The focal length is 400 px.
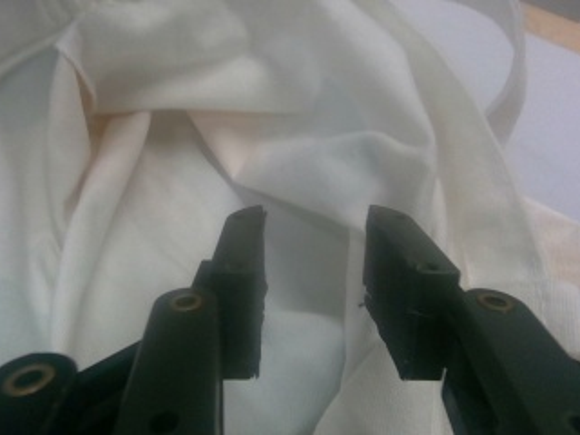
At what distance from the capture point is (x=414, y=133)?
119mm

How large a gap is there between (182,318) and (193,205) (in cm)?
16.2

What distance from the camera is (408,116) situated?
12.2cm

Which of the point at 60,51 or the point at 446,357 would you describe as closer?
the point at 446,357

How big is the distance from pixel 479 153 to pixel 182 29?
14.8 centimetres

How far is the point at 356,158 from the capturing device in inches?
4.92

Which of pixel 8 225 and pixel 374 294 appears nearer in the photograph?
pixel 374 294

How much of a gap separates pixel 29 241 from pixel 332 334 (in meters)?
0.145

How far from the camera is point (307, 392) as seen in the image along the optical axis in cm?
16.6

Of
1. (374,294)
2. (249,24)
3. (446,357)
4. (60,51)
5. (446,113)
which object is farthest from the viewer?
(249,24)

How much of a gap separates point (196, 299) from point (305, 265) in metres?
0.135

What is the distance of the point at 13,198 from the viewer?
0.578 feet

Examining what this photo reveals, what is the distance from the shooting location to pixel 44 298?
17.1 centimetres

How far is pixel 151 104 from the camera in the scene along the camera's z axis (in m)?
0.216

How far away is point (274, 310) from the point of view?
0.186 metres

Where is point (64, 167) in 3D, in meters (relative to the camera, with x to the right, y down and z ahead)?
(-0.103, -0.023, 0.176)

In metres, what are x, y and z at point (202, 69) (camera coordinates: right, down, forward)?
(-0.047, -0.080, 0.211)

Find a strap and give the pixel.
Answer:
[477,182]
